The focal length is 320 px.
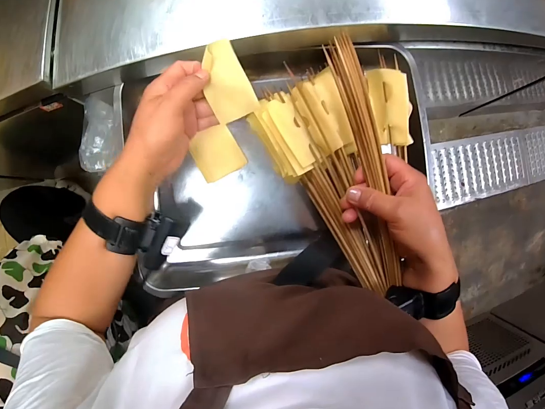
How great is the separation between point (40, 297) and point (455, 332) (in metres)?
0.464

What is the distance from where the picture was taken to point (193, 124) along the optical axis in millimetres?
311

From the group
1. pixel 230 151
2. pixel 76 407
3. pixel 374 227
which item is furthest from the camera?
pixel 230 151

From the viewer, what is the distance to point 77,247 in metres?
0.254

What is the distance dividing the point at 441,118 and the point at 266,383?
1246 millimetres

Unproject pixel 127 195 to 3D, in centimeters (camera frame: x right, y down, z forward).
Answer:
(-12.8, -0.7, 25.8)

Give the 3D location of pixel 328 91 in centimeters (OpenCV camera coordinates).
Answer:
(6.8, -13.1, 34.9)

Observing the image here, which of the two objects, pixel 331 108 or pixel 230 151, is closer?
pixel 331 108

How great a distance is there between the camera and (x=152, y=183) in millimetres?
272

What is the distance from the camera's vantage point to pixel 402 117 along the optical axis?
0.341 metres

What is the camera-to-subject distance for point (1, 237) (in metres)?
0.725

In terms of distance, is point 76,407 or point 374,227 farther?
point 374,227

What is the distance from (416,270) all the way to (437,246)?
0.118 feet

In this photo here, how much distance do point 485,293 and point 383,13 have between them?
1.329 metres

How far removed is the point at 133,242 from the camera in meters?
0.281

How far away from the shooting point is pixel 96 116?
0.380m

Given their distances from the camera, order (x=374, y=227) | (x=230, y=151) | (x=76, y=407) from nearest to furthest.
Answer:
(x=76, y=407) < (x=374, y=227) < (x=230, y=151)

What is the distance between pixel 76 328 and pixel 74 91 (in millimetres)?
332

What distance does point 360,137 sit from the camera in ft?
0.968

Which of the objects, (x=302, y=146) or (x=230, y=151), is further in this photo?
(x=230, y=151)

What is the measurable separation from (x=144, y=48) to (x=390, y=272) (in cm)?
36.4

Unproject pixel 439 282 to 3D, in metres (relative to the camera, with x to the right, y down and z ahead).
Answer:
(0.176, 0.083, 0.288)

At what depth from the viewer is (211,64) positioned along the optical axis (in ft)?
0.905
